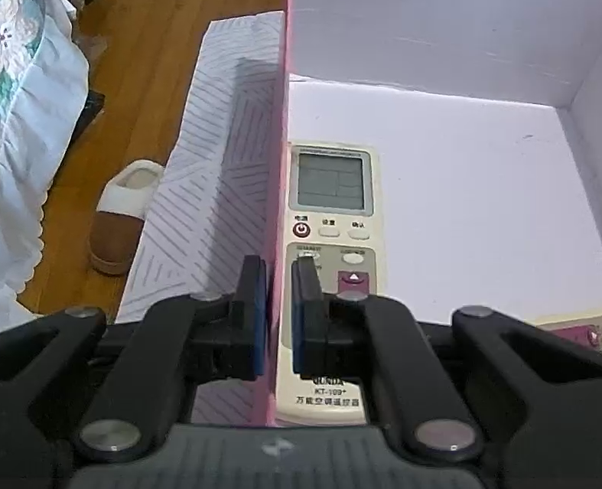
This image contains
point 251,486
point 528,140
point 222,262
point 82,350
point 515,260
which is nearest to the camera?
point 251,486

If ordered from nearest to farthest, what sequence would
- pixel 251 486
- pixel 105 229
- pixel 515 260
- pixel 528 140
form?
pixel 251 486
pixel 515 260
pixel 528 140
pixel 105 229

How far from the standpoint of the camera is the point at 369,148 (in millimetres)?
293

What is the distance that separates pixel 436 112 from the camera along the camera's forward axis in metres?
0.333

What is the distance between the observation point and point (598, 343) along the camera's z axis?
0.242 metres

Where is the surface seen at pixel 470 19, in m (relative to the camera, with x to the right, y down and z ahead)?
(0.097, -0.123, 0.293)

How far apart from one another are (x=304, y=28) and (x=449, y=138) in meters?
0.106

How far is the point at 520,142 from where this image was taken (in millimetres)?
327

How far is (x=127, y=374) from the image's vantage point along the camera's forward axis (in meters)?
0.074

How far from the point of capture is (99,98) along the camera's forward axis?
1190mm

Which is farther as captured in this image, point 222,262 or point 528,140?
point 528,140

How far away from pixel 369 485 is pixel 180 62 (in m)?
1.448

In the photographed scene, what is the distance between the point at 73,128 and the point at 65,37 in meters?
0.186

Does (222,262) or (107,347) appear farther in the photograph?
(222,262)

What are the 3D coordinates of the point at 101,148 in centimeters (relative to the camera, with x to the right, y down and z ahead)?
(-45.0, -20.6, 121.5)

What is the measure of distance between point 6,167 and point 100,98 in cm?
33.6

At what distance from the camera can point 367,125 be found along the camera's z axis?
1.057 ft

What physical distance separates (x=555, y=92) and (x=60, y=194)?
1.051 meters

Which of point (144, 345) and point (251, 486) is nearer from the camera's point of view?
point (251, 486)

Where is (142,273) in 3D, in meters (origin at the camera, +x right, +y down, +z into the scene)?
(-0.071, 0.014, 0.252)

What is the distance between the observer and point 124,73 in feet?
4.416

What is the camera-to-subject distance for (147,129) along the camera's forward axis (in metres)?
1.257

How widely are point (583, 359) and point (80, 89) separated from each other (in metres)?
1.134
